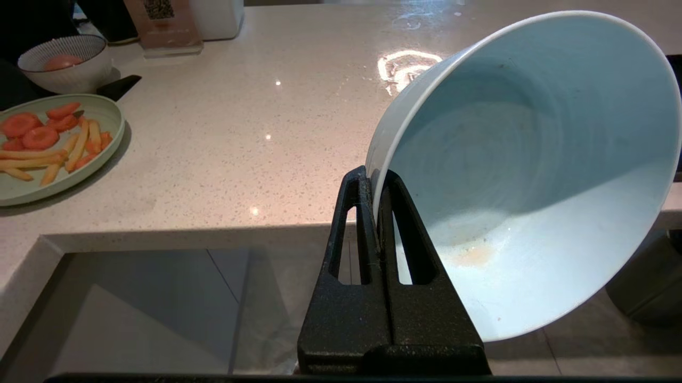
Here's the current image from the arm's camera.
The dish at (527, 170) is at a depth of 20cm.
When the point at (217, 226) and the point at (481, 235) are compared by camera distance, the farther is the point at (217, 226).
The point at (454, 156) sits 20cm from the camera.
Comparing the point at (284, 61) with the point at (636, 279), the nearer to the camera is the point at (284, 61).
The vector from the dish at (527, 170) to the point at (217, 226) has a length of 28cm.
The distance from the camera to the point at (30, 236) is 35cm.
Seen from the camera, the point at (26, 82) lies at a depth of 51cm.
The vector from the point at (30, 236) to the point at (26, 82) has a length of 30cm.
